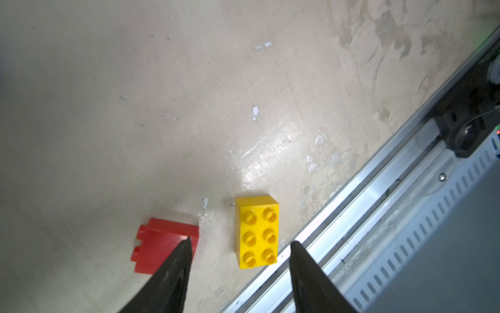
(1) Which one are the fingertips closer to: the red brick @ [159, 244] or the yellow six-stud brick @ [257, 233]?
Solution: The yellow six-stud brick
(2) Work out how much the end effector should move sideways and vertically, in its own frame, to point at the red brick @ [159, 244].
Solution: Left: 2.2 inches, then down: 0.9 inches
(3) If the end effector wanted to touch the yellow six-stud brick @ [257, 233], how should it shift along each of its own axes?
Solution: Right: 0.5 inches, then down: 1.0 inches, then forward: 1.3 inches
